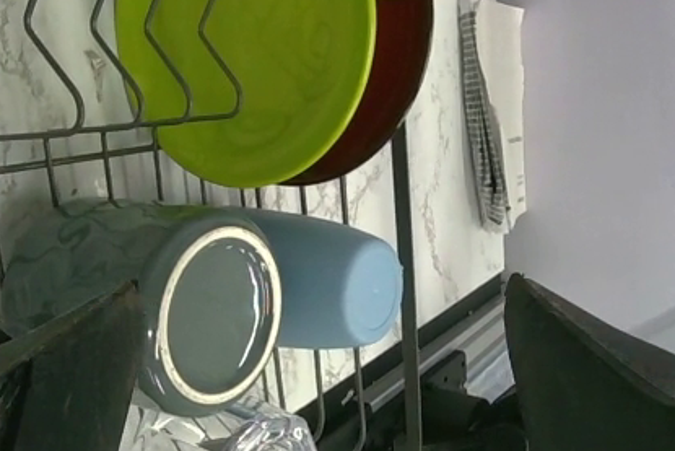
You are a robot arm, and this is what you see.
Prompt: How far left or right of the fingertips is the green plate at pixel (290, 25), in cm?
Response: left by 1.6

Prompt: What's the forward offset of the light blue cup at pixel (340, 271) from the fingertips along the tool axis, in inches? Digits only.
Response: 3.5

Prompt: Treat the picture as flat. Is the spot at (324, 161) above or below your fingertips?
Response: above

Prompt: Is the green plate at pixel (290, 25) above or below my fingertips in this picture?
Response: above

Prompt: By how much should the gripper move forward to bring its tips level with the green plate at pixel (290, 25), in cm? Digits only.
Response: 16.6

